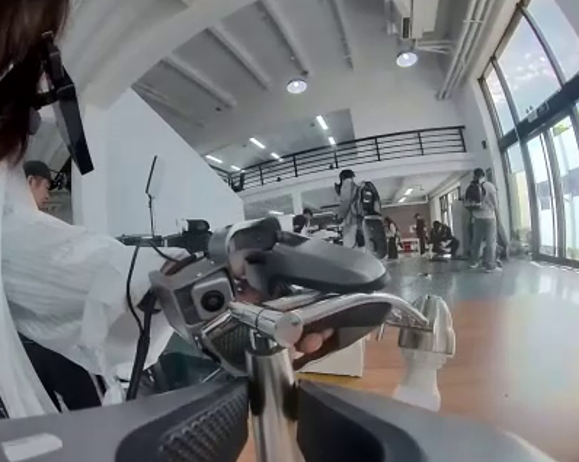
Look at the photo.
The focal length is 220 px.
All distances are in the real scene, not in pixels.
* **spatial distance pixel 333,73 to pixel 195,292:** 8.592 meters.
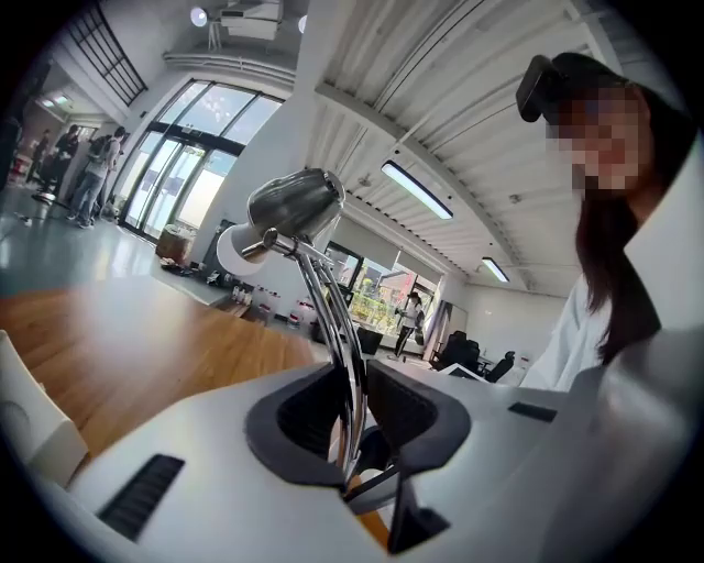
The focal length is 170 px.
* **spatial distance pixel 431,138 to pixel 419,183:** 0.564 meters.
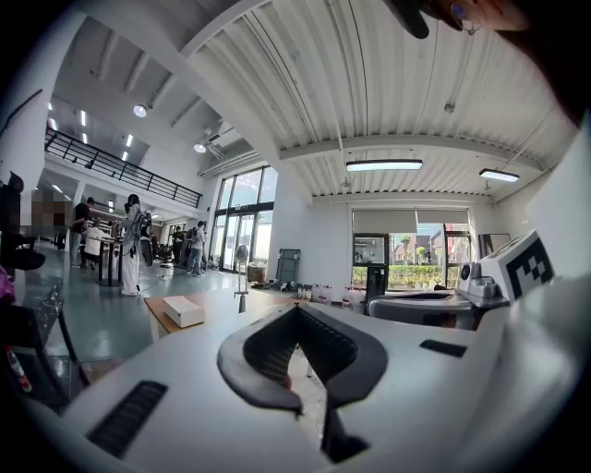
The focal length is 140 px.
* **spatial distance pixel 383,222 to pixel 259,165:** 5.410 meters.
